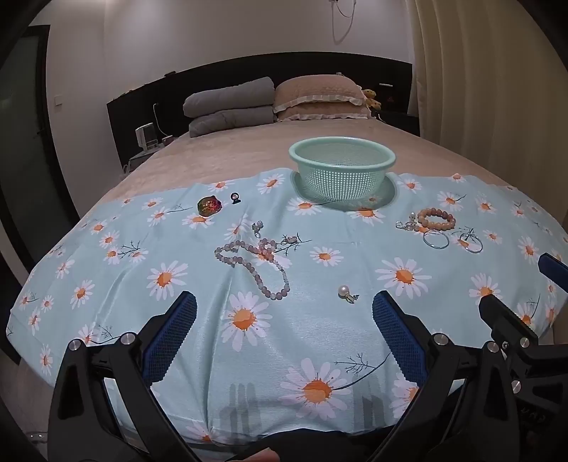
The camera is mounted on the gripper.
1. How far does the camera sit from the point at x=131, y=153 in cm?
174.5 centimetres
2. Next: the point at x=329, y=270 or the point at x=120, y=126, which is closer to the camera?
the point at x=329, y=270
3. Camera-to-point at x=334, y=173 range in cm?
32.5 centimetres
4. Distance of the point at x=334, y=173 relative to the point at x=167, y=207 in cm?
34.6 centimetres
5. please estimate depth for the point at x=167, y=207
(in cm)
42.5 centimetres
